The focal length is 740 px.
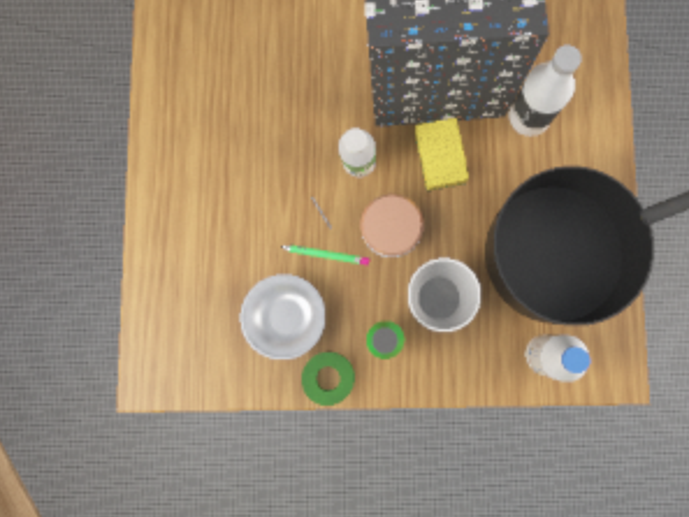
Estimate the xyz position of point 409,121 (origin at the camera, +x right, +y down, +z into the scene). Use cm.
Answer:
(9.3, -19.3, 103.1)

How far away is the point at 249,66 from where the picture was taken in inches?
42.06

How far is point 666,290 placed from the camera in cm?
184.1

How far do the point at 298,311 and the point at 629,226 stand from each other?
460 mm

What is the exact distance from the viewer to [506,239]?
1.017 meters

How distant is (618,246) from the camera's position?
1.006 m

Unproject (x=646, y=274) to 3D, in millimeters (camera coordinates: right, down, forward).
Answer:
(375, 20, 897)

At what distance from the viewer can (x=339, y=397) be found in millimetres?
999

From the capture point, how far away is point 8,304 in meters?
1.949

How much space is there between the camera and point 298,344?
1017 millimetres

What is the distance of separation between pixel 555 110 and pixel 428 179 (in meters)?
0.194

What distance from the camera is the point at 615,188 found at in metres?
0.925

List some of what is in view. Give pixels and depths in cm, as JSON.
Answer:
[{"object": "pot", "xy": [585, 242], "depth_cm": 101.0}, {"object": "cup", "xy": [444, 295], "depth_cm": 101.6}, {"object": "can", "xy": [390, 226], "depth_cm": 99.9}]
